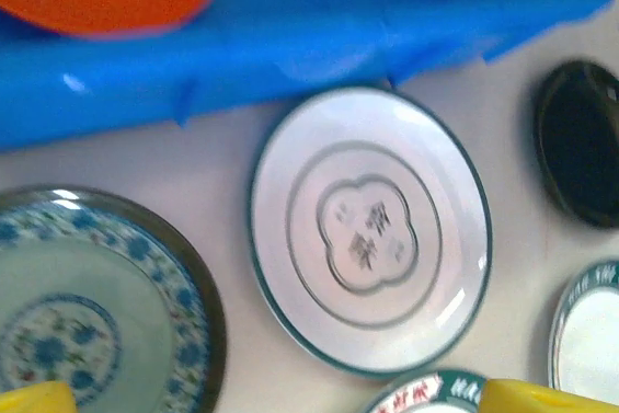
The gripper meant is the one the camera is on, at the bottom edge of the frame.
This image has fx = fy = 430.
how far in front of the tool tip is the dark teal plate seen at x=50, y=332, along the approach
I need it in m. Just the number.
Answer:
0.092
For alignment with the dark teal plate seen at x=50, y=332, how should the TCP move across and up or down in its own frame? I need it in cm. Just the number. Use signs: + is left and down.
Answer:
10.4, 5.3
